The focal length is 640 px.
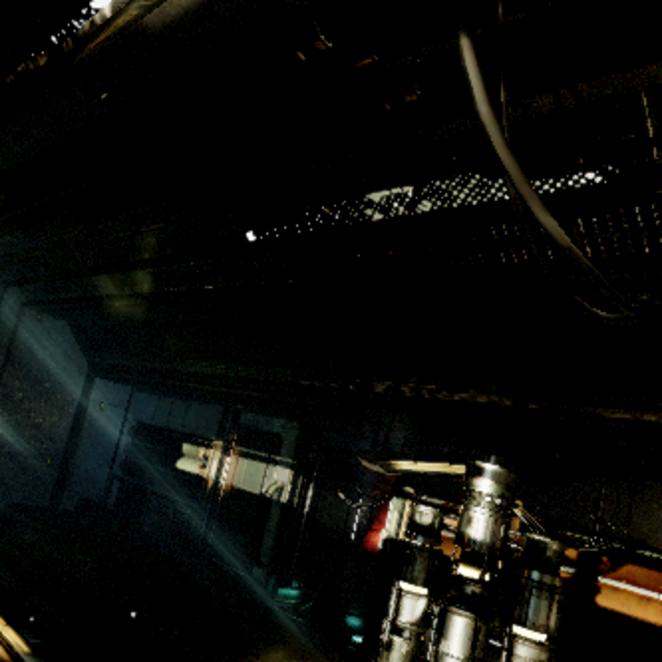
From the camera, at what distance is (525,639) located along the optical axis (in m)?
5.04

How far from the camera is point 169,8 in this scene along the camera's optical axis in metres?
3.53

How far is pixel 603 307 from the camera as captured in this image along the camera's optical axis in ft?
16.1

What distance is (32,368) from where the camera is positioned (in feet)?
37.6

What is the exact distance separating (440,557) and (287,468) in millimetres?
3820

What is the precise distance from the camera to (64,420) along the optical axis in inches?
470

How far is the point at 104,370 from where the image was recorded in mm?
11902

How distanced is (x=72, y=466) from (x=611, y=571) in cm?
967

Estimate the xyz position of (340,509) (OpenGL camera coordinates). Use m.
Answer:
(0.10, -2.82, -9.95)

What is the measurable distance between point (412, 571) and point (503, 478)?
3.86 feet

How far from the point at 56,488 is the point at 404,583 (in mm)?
8543

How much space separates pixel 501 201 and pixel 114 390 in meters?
10.2

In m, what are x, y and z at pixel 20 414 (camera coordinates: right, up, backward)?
(-5.91, -1.61, -11.30)

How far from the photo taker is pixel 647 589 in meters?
6.20

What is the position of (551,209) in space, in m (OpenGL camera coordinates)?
(1.32, 0.73, -4.22)

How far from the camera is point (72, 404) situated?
12.1m

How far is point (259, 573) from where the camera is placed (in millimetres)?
9043
